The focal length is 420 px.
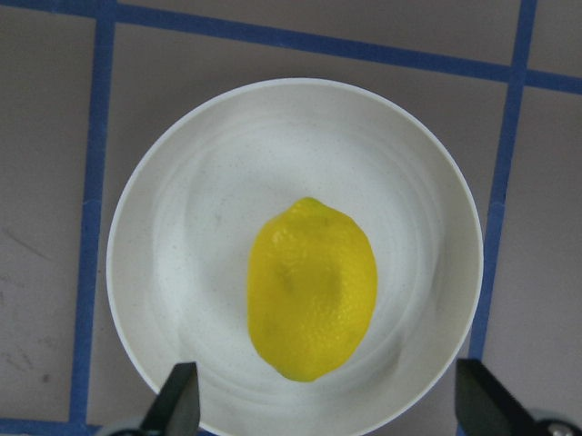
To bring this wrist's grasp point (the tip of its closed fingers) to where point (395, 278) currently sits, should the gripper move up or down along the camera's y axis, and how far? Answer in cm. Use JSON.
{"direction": "up", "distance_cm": 2.3}

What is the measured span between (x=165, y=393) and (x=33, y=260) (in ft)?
0.509

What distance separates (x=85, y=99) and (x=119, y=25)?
43 mm

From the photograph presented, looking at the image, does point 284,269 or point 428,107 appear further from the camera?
point 428,107

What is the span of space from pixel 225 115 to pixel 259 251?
2.91 inches

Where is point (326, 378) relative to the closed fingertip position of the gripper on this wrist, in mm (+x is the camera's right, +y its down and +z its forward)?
(8, 37, 92)

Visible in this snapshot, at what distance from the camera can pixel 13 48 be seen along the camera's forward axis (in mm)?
219

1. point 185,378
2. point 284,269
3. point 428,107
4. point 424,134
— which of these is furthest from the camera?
point 428,107

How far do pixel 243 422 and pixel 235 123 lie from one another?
0.165 m

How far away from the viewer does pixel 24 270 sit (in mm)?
233

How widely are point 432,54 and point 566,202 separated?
12.3 centimetres

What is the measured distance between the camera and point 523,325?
268 millimetres

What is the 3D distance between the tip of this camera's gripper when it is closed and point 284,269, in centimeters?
4.6

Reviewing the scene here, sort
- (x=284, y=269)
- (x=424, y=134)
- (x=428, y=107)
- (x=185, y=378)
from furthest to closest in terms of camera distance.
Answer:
(x=428, y=107), (x=424, y=134), (x=284, y=269), (x=185, y=378)

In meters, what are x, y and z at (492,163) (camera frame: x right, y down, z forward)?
(0.119, -0.034, 0.252)

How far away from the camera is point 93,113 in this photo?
0.744 feet

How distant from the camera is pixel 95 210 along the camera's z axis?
233 mm

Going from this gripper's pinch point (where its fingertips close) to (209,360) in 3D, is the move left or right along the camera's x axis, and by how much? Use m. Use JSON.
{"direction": "left", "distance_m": 0.060}

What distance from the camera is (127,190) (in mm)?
206

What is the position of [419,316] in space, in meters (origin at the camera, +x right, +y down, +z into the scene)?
(0.076, 0.058, 0.251)

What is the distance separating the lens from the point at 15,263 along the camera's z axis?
9.15 inches

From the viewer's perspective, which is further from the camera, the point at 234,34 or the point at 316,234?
the point at 234,34

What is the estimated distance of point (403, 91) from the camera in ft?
0.791

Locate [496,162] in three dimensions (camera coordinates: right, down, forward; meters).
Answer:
(0.122, -0.034, 0.252)

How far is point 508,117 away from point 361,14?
0.346ft

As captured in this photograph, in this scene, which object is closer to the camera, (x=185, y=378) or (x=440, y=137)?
(x=185, y=378)

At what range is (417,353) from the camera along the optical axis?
247 mm
